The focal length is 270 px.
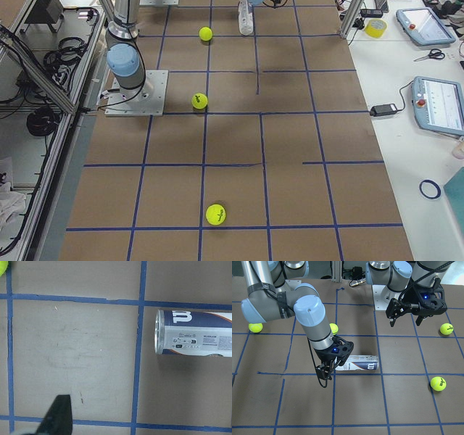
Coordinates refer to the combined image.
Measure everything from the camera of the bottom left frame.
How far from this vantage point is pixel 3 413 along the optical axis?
1.766 feet

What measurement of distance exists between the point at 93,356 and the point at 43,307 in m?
0.13

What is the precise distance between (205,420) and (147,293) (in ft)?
0.87

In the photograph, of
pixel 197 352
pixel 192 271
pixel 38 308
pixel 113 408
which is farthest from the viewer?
pixel 113 408

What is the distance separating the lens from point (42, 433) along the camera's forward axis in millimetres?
113

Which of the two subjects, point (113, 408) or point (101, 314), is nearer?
point (101, 314)

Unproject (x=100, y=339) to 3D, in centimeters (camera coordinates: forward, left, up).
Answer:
(49.3, 2.9, 1.5)

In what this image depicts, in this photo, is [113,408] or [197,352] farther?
[113,408]

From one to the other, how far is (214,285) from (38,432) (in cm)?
42.6

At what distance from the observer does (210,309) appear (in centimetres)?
46.8

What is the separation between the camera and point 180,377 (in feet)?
1.63

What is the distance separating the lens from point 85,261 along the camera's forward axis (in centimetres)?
46.5

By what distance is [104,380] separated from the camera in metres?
0.51

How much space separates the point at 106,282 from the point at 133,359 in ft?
0.48

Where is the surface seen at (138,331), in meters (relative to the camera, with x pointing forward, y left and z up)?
(0.485, -0.042, 0.030)

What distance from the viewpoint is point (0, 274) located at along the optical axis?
0.46 meters

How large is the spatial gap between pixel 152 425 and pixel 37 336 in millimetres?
275

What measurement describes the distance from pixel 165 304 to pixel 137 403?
7.60 inches

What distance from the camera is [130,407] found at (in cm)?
51.8

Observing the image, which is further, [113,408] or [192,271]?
[113,408]

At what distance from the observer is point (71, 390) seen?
1.701ft

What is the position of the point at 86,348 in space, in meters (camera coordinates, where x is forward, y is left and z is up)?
(0.499, 0.053, 0.000)

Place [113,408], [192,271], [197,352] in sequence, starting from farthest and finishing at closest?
[113,408], [192,271], [197,352]
